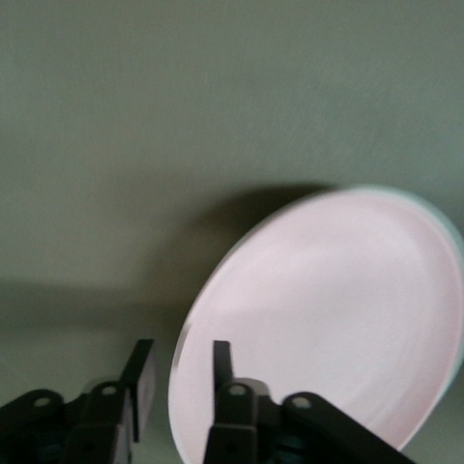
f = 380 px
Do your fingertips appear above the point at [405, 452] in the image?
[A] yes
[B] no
[A]
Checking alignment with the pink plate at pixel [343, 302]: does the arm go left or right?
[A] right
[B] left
[A]
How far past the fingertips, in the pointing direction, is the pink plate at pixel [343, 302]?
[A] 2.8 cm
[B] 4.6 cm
[B]
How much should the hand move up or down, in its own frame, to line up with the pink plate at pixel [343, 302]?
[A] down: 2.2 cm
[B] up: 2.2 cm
[B]
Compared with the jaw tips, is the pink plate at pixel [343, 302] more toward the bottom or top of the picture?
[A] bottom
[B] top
[B]
